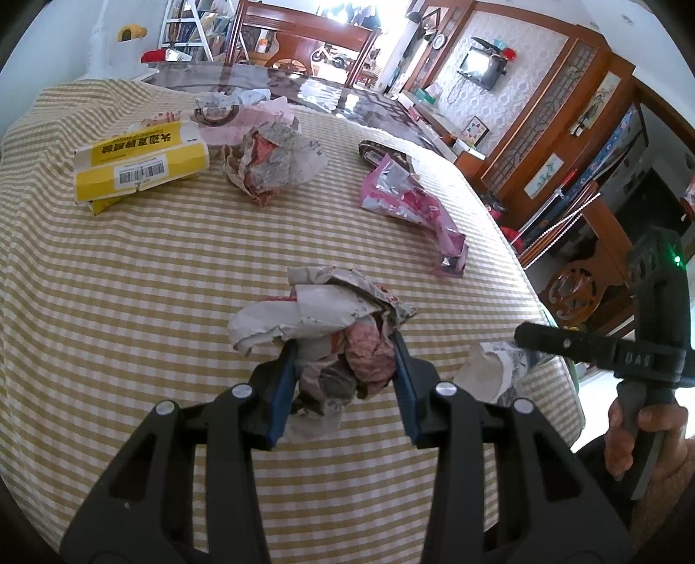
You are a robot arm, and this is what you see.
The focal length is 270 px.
### How far away does the pink foil wrapper near [412, 204] sit from the point where this was shot?
[1] 0.27 metres
[2] 0.53 metres
[3] 1.07 metres
1

### Compute the depth of the yellow box near [139, 164] in camera coordinates.
[1] 0.15 metres
[2] 0.07 metres
1

### Report the depth difference of the cup near [487, 369] with respect to the yellow checked tablecloth near [129, 303].
[1] 0.02 metres
[2] 0.01 metres
[3] 0.04 metres
[4] 0.07 metres
1

